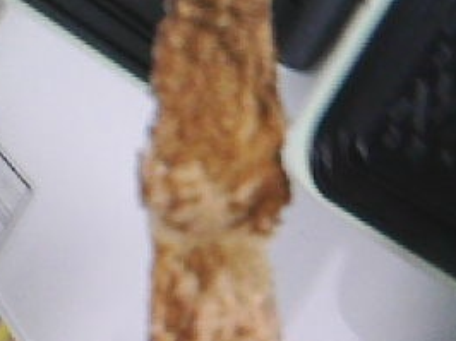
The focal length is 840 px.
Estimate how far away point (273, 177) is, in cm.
9.4
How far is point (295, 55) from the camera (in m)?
0.324
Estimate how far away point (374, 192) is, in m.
0.291
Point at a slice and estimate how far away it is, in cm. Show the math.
Pixel: (211, 239)
Edges: (150, 313), (276, 313)
Size in pixels = 276 − 150 = 126 px
Physical size ≈ 1.4 cm
Depth = focal length × physical size / size in pixels = 840 × 1.4 / 126 = 9.3 cm
